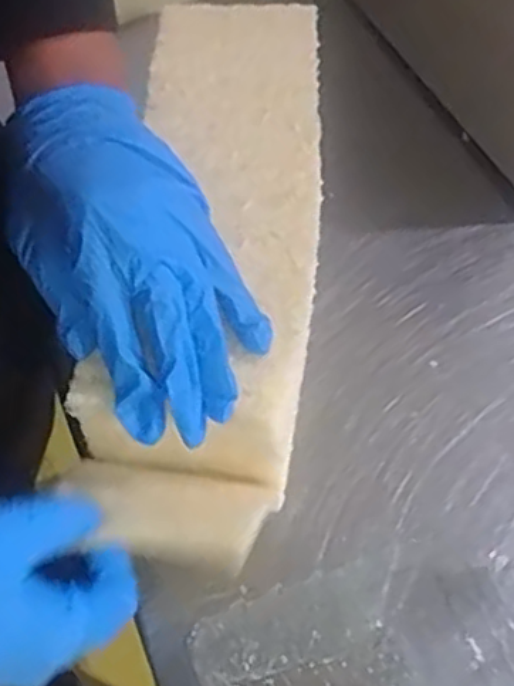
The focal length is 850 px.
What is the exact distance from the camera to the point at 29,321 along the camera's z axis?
390 millimetres

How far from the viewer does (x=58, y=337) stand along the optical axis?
390 mm

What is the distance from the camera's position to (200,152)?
0.47 meters

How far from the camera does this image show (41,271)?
1.259 feet

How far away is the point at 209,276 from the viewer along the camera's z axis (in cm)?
38.8

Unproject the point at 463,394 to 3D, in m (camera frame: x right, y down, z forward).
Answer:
(0.120, 0.031, 0.505)

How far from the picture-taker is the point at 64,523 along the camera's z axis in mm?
356

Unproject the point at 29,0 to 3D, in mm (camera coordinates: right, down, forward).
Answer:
(-106, -158, 397)

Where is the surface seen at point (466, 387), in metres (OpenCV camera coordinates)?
(0.122, 0.027, 0.508)

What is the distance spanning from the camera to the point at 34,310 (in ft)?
1.28

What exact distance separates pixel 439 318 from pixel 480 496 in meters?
0.12

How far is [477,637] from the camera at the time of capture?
0.42 m

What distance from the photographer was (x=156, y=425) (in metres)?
0.37
